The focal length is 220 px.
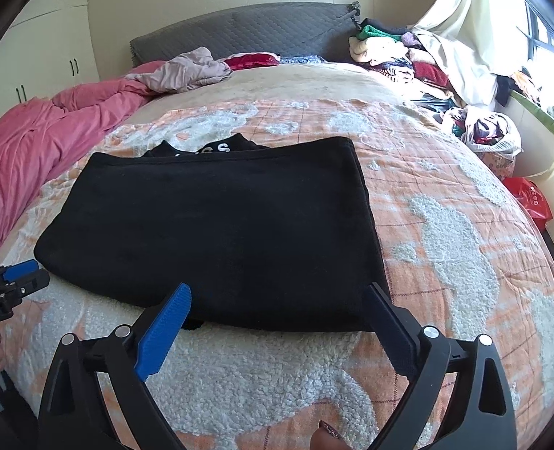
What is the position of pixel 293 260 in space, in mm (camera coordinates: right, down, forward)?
(11, 24, 151)

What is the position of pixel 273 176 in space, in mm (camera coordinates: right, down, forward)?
(-4, -50, 226)

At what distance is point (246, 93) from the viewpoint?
64.5cm

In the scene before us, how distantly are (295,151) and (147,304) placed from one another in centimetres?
21.9

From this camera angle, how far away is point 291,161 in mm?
244

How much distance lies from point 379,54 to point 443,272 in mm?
1555

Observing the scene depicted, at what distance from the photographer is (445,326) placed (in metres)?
0.117

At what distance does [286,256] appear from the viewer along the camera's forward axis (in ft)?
0.503

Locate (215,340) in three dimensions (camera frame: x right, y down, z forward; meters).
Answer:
(-0.041, 0.077, 0.132)

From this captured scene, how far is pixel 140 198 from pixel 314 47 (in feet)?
6.256

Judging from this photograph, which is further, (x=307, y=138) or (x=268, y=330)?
(x=307, y=138)

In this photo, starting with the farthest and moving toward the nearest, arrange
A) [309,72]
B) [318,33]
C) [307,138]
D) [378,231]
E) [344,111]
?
[318,33]
[309,72]
[344,111]
[307,138]
[378,231]

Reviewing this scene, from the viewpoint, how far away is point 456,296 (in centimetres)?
12.9

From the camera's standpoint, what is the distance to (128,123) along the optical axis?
0.642 metres

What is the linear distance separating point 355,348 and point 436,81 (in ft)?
5.513

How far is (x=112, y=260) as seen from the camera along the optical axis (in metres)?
0.157

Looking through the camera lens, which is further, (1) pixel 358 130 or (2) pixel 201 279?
(1) pixel 358 130

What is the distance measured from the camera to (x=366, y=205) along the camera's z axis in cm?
17.9

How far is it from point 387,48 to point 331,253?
1616 mm

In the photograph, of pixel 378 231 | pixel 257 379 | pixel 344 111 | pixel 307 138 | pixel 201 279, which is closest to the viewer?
pixel 257 379

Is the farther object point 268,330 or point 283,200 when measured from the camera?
point 283,200

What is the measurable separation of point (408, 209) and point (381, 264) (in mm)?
102

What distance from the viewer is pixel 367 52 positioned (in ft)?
3.559
